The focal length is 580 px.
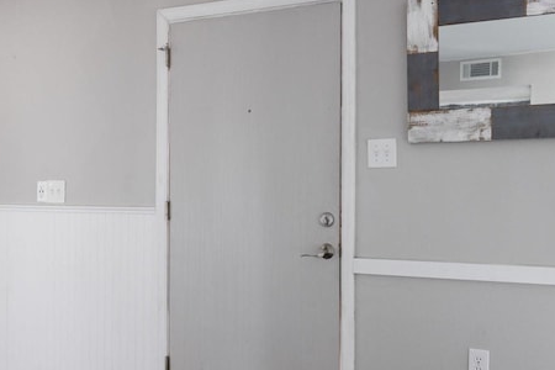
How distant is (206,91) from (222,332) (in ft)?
3.67

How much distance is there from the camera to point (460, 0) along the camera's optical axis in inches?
85.7

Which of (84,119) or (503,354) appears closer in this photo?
(503,354)

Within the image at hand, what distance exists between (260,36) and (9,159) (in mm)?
1637

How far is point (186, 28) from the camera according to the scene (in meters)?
2.78

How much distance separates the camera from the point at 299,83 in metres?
2.51

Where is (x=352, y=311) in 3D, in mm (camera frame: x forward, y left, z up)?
(2390, -312, -528)

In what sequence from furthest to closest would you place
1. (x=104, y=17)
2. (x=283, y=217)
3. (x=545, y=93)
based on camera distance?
(x=104, y=17) > (x=283, y=217) > (x=545, y=93)

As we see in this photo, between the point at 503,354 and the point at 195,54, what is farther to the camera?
the point at 195,54

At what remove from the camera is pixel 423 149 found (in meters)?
2.27

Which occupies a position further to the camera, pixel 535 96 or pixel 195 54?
pixel 195 54

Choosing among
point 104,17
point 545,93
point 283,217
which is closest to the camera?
point 545,93

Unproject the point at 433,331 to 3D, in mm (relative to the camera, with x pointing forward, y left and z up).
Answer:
(2250, -618, -579)

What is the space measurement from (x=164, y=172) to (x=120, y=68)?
1.94ft

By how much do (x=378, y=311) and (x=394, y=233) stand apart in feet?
1.08

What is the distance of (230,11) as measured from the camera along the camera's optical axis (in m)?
2.67

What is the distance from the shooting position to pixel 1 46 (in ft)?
10.9

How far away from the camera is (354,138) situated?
2.39 meters

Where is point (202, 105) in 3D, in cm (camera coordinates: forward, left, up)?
(274, 35, 37)

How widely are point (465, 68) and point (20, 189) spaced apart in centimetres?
242

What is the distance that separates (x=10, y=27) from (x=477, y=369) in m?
2.96

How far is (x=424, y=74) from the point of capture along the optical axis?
223 centimetres

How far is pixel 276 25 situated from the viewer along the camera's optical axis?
2.57 m
